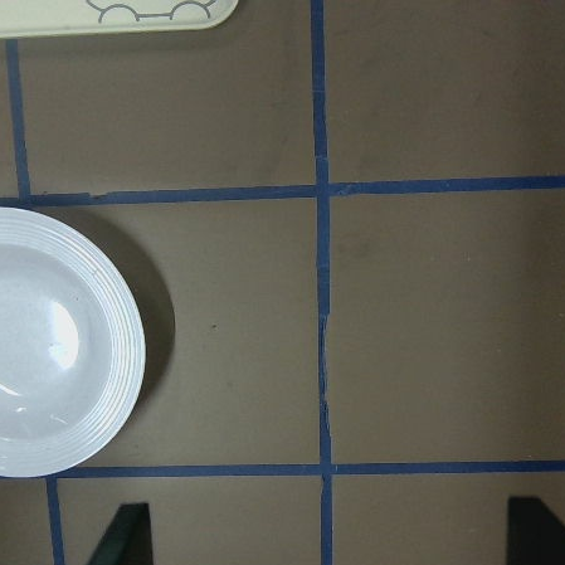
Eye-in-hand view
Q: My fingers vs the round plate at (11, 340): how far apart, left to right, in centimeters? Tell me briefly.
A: About 24.2 cm left.
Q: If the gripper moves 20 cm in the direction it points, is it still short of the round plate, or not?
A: Yep
